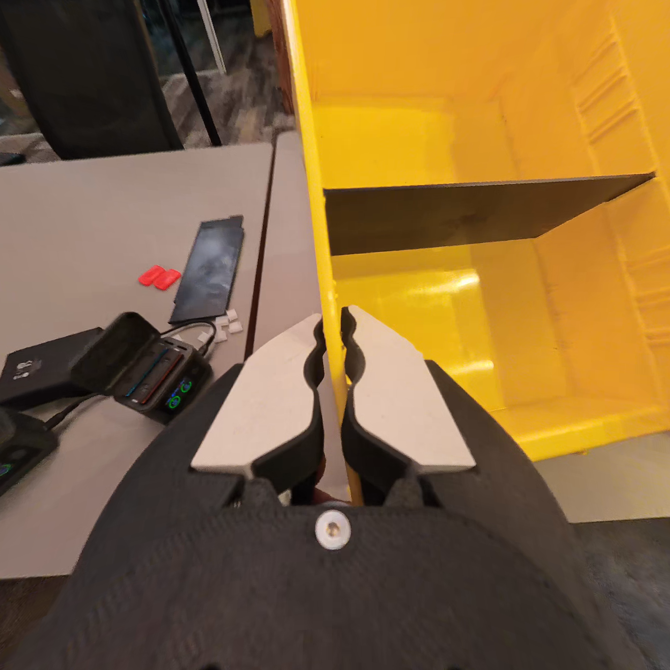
Which one's nearer, the spot at pixel (53,125) or the spot at pixel (568,368)?
1: the spot at pixel (53,125) 2: the spot at pixel (568,368)
Answer: 2
Range to the spot at pixel (306,553)?
1: 4.6 cm 2: 9.9 cm 3: 21.0 cm 4: 2.2 cm
Answer: 1
Which is farther out, the spot at pixel (280,200) or the spot at pixel (590,168)?
1: the spot at pixel (590,168) 2: the spot at pixel (280,200)
Answer: 2
Tell me the distance from the camera to the spot at pixel (545,378).
1: 12.1 cm 2: 21.0 cm 3: 7.0 cm 4: 4.0 cm
Answer: 2
In three-dimensional space, how far apart are the spot at pixel (332,485) and the spot at pixel (568,368)?
1: 21.2 cm 2: 10.6 cm 3: 84.5 cm 4: 42.3 cm
Answer: 1
Could you tell me how far apart the spot at pixel (280,200) and the spot at pixel (590,168) really are?
1: 23.0 cm 2: 79.1 cm 3: 12.4 cm 4: 42.6 cm
Answer: 4
